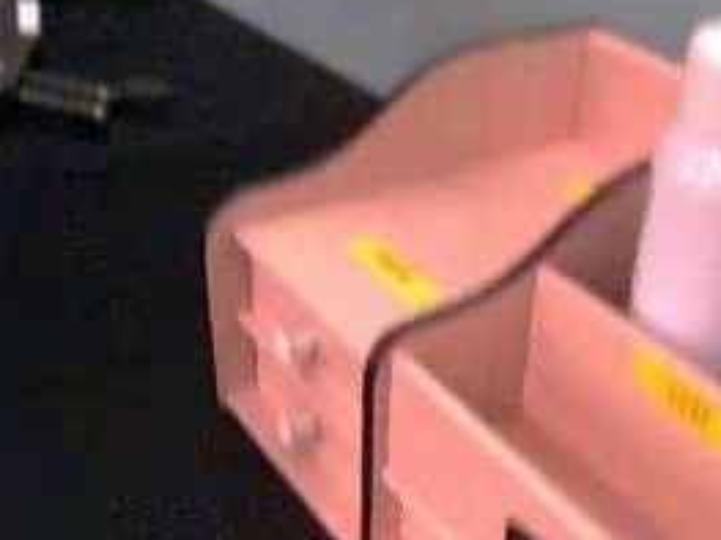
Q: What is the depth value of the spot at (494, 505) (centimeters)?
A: 30.3 centimeters
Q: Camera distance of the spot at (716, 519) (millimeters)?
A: 305 millimeters
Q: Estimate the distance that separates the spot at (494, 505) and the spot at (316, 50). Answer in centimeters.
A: 57.2 centimeters
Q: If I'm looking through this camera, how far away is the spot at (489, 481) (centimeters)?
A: 30.1 centimeters
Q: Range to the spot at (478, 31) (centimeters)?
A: 65.7 centimeters
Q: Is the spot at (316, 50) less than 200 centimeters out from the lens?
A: yes
